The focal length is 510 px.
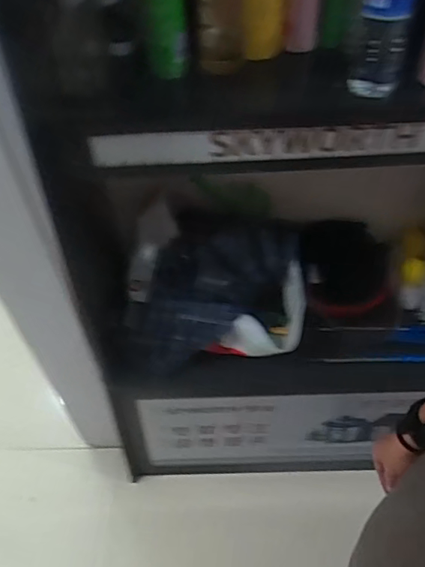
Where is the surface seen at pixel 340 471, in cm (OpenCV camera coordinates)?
(36.9, 54.0, 147.7)

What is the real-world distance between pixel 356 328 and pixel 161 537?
30.72 inches

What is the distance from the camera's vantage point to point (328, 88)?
80.6 centimetres

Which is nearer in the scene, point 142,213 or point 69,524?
point 142,213

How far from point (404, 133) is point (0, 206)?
64.3 cm

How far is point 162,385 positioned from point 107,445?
17.51 inches

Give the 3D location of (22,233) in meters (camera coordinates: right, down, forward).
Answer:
(-0.321, -0.084, 0.866)

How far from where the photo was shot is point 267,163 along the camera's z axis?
0.844m

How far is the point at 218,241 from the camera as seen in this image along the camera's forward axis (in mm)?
1177

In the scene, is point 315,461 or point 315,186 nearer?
point 315,186

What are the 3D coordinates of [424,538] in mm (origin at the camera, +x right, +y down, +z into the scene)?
(117, 141, 284)

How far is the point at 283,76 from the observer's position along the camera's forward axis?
826 mm

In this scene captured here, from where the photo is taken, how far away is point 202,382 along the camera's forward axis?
1.223 m

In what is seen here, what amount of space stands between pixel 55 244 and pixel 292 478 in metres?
1.009

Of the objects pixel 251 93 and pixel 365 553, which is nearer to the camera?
pixel 365 553

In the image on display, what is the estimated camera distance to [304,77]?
815 millimetres

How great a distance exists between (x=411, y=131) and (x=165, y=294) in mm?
568

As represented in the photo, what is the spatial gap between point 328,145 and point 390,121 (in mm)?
108

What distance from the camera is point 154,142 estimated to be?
31.81 inches

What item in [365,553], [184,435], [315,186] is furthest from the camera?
[184,435]

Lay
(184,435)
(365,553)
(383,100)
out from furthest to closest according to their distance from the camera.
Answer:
(184,435) → (383,100) → (365,553)

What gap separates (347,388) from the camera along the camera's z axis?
122.9 cm

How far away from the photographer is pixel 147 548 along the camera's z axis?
4.561 feet
